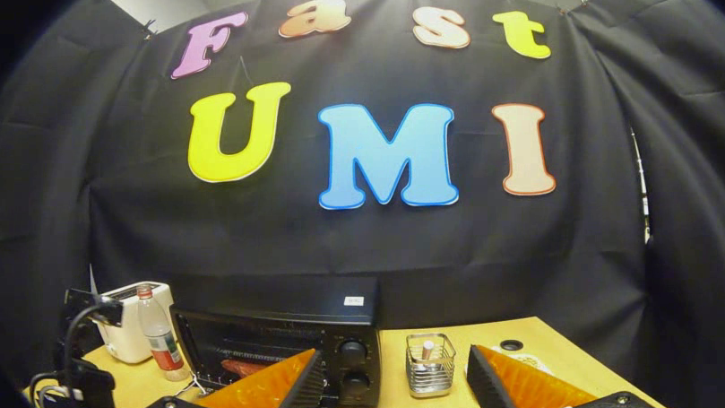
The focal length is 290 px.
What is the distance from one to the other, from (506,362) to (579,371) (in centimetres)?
45.8

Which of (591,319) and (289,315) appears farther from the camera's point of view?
(591,319)

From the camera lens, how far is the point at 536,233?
0.639 m

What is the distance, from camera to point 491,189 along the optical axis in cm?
66.1

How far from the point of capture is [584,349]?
54.8 cm

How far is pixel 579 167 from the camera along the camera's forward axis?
2.092ft

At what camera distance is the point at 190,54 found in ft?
2.464

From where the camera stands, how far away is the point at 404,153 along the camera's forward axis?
2.237ft

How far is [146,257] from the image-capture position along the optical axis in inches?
27.86

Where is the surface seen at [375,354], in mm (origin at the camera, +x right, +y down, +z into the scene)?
(14, 226, 336)

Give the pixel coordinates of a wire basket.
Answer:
[430,363]

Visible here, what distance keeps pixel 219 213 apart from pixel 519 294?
825mm

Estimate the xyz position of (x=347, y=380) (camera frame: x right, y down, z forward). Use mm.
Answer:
(-27, 270, 324)

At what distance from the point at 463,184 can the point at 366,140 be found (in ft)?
0.873

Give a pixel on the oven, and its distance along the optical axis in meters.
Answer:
(289,325), 0.338 meters

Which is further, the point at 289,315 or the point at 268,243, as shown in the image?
the point at 268,243

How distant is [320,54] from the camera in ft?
2.380

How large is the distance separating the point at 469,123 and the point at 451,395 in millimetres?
686

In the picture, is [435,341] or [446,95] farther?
[446,95]
